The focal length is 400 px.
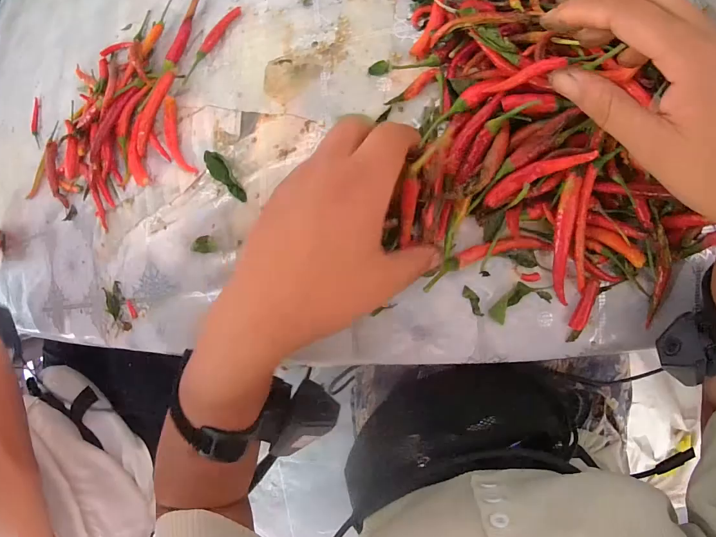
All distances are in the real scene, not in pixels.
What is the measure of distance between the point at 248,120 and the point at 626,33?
0.249 m

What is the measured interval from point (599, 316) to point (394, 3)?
26.5 centimetres

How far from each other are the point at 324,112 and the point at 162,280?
18.6 cm

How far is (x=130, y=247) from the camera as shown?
1.000 ft

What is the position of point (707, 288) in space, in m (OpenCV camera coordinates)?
(0.228, 0.016, 0.184)

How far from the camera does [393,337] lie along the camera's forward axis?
10.19 inches

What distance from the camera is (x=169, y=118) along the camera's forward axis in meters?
0.281

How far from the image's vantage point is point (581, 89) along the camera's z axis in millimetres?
140

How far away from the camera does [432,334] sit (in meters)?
0.252

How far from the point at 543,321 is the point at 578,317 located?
0.079 feet

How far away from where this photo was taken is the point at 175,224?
28.8 centimetres

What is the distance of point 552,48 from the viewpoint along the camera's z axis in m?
0.199

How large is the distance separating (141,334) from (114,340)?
0.043 metres

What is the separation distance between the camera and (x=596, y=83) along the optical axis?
0.439ft

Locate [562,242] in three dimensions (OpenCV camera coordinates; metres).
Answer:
(0.122, -0.015, 0.214)

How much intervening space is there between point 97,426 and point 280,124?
21.08 inches

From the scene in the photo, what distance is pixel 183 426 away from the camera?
0.675ft

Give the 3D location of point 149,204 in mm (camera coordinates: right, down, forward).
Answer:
(-176, -52, 297)
